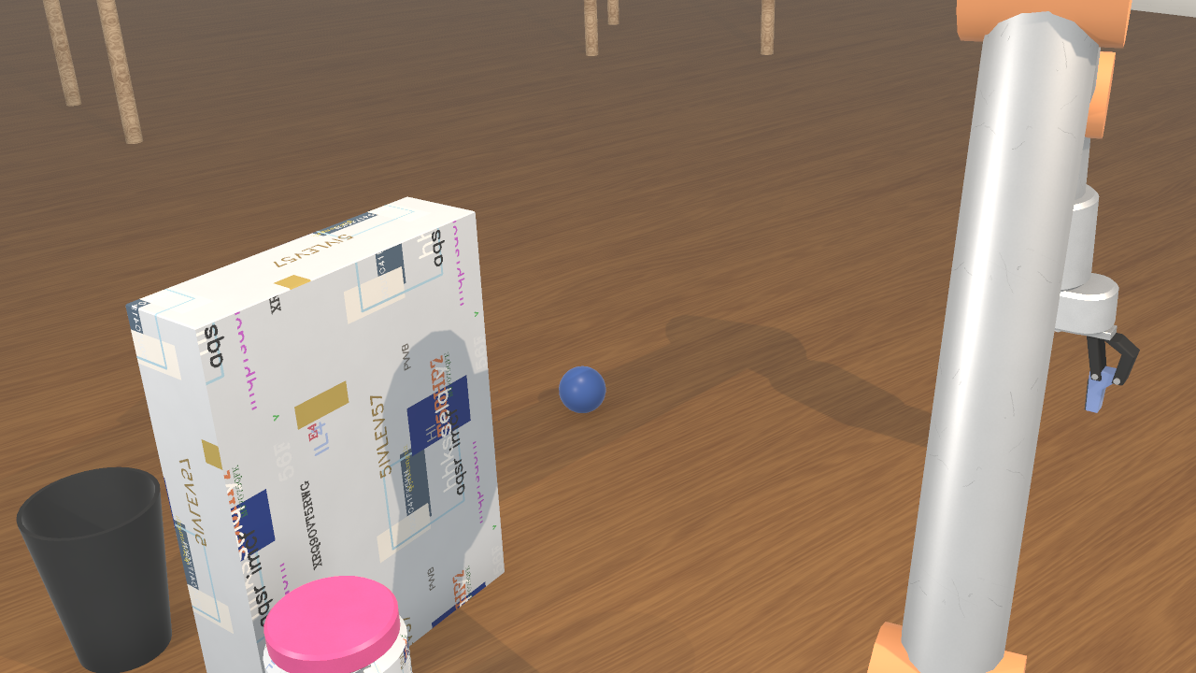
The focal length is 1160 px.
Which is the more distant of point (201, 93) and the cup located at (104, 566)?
point (201, 93)

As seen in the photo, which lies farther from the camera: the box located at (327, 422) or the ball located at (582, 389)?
ball

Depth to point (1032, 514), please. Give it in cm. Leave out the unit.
89.1

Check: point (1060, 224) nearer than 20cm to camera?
no

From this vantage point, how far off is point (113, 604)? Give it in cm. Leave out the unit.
73.3

